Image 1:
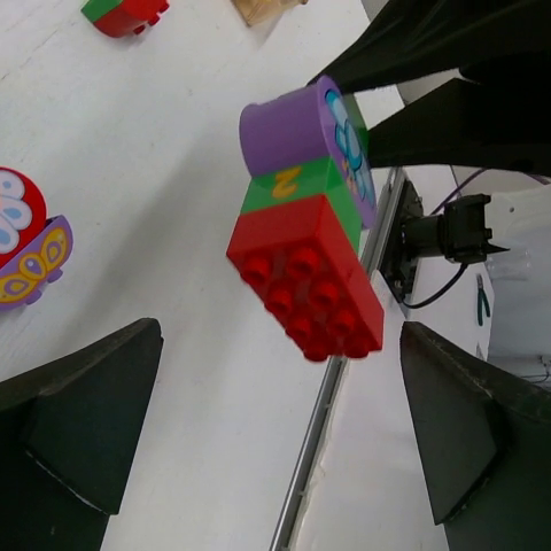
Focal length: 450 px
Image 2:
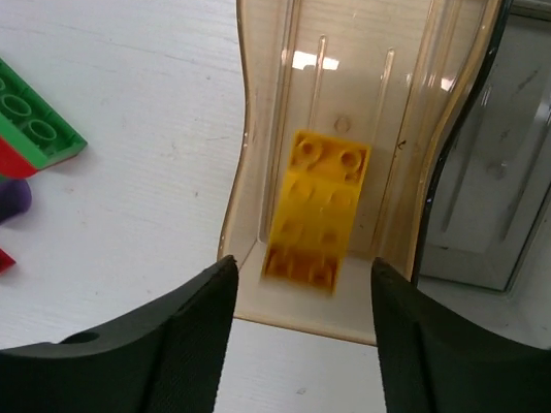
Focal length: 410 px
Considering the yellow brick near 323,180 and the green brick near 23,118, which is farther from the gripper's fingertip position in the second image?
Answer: the green brick
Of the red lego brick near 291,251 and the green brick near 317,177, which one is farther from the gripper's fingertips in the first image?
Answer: the green brick
